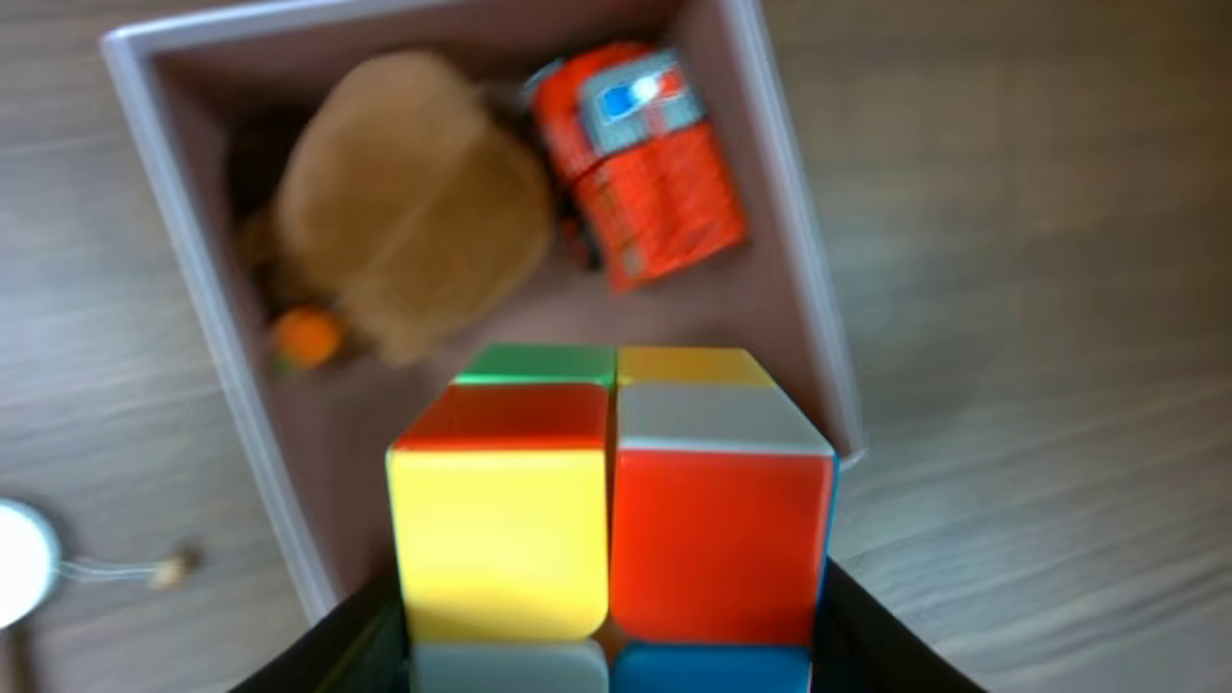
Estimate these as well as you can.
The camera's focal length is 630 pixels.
Ignore everything else; how wide is the brown plush toy? No need to be exact. Answer: 8 centimeters
How far from the camera would you say the brown plush toy is? No need to be exact. Answer: 20 centimeters
teleop here, will the cube at [497, 474] fit between the pads at 6 centimeters open? Answer: yes
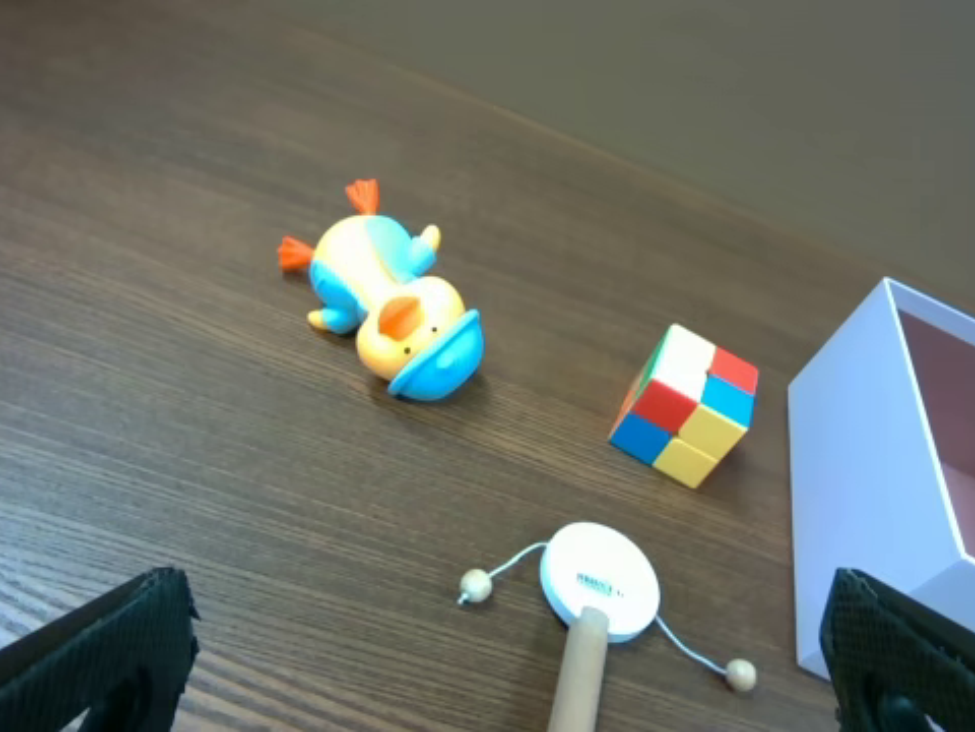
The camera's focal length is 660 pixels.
How far from the camera would you say the cube at [687, 405] is? No need to be exact. Answer: 30 centimeters
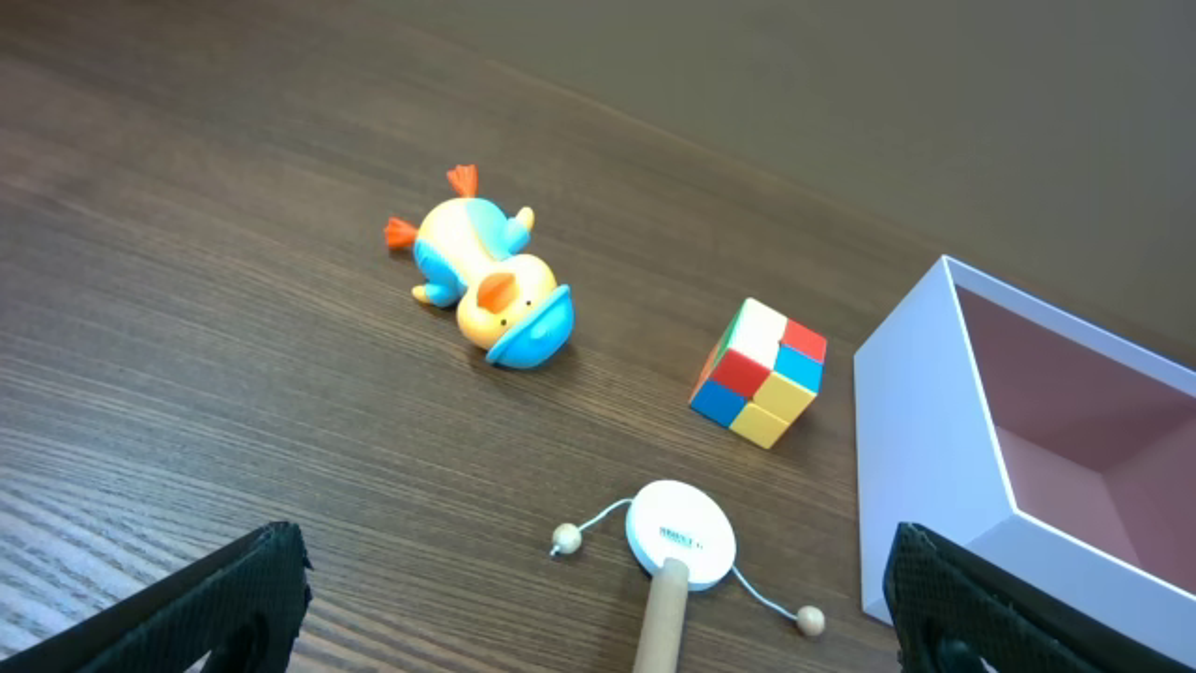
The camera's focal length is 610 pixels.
How far from the camera would you say the yellow-and-blue duck toy is? No need to be exact. Answer: 28 centimeters
